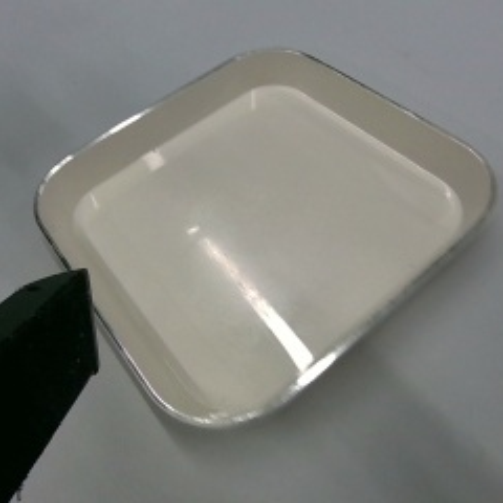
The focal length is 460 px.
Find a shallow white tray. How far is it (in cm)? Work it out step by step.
Pixel: (267, 204)
Edges: (107, 325), (419, 117)
Size in pixels = sqrt((419 - 107)**2 + (325 - 117)**2) = 375 px
Actual size ~ 15.2 cm
Distance from the camera = focal length * actual size / size in pixels = 460 * 15.2 / 375 = 18.6 cm
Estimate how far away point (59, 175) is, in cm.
20.4
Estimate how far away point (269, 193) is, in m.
0.201
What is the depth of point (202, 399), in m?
0.153
